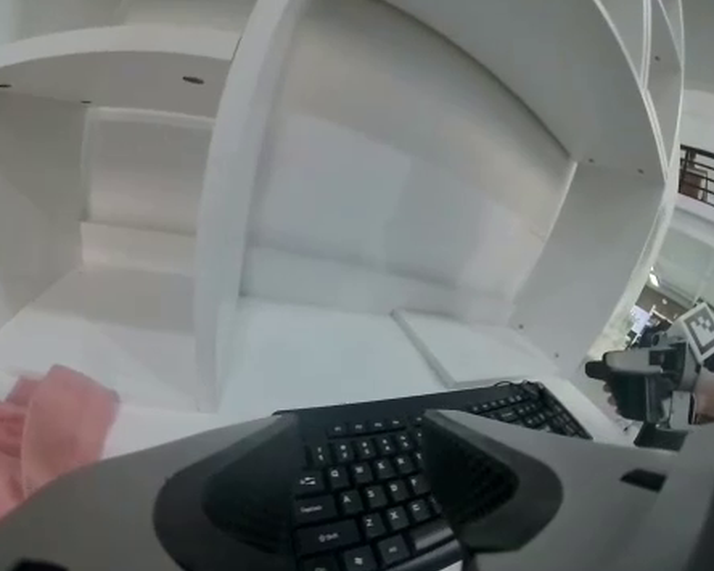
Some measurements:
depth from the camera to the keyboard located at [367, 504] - 13.0 cm
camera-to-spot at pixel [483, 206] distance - 45.5 cm
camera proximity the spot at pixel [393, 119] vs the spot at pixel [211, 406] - the spot at pixel [211, 406]
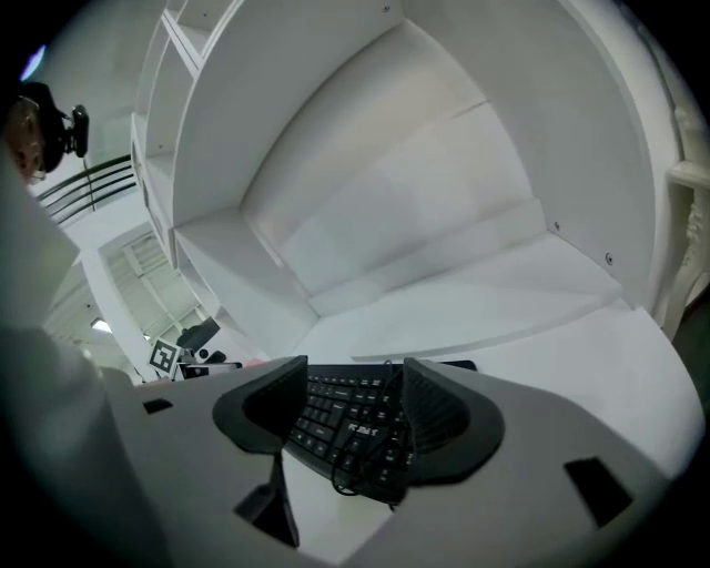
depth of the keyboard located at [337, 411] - 18.5 cm
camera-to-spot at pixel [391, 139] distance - 25.9 cm
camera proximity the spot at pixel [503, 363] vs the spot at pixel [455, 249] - the spot at pixel [503, 363]
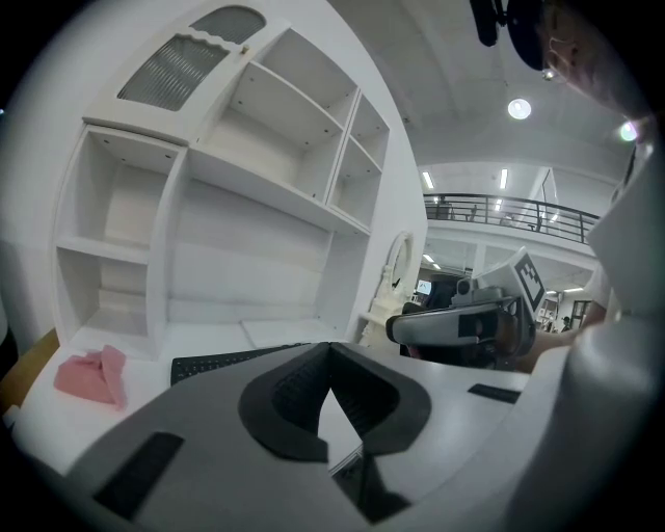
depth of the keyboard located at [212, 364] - 29.4 cm
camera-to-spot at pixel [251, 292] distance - 61.6 cm
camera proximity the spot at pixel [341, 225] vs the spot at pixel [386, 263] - the spot at pixel [341, 225]
